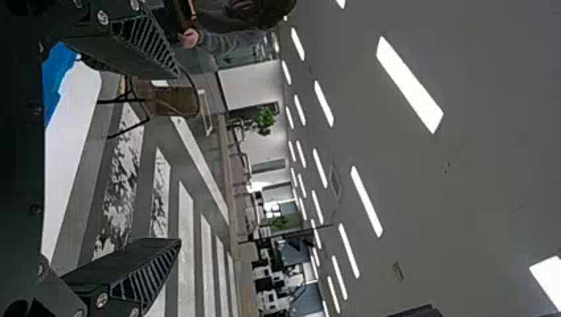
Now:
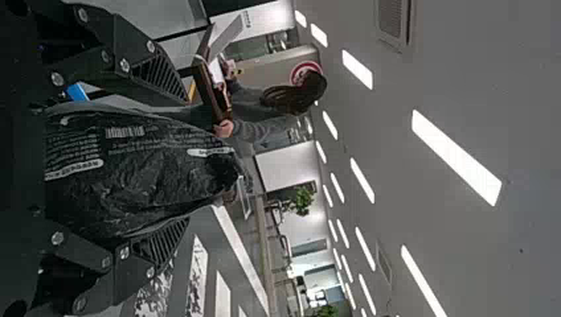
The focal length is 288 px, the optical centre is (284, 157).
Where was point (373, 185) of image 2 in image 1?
[334, 110]
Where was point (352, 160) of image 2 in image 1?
[316, 83]
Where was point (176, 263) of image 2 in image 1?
[140, 173]
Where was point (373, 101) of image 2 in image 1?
[343, 21]
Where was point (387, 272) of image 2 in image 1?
[336, 189]
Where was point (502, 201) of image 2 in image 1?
[440, 129]
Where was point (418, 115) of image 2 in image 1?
[384, 42]
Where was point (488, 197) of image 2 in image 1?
[430, 125]
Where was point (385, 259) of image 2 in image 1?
[337, 178]
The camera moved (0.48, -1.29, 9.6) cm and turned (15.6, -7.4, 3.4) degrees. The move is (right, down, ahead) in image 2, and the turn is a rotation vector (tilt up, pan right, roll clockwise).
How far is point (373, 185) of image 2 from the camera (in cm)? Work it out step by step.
In image 1: (334, 110)
Lens distortion: small
Corrected for the turn = (334, 110) rotated by (-15.6, 7.4, -3.4) degrees = (372, 185)
Disparity in x = 372 - 373 = -1 px, too small to triangulate
Estimated depth ~ 538.5 cm
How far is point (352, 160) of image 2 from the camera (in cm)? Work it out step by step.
In image 1: (316, 83)
Lens distortion: small
Corrected for the turn = (316, 83) rotated by (-15.6, 7.4, -3.4) degrees = (351, 159)
Disparity in x = 351 - 352 = -1 px, too small to triangulate
Estimated depth ~ 625.8 cm
